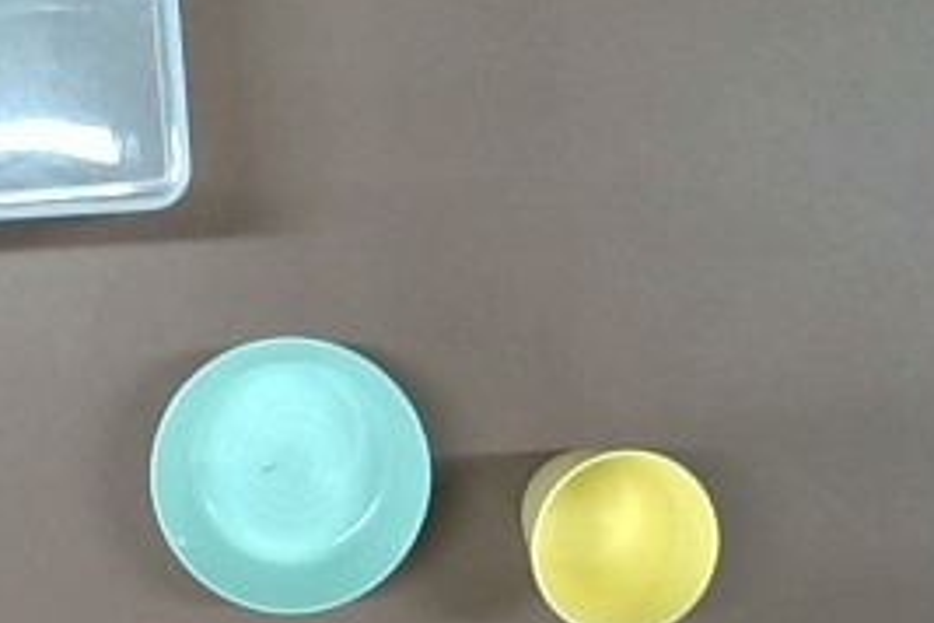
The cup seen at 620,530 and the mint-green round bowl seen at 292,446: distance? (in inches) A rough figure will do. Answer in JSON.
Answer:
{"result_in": 6}
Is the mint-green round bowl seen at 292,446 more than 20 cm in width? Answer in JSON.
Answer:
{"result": false}
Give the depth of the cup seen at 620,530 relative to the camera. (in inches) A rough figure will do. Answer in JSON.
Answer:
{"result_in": 24}
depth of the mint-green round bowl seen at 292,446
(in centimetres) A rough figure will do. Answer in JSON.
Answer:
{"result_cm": 62}
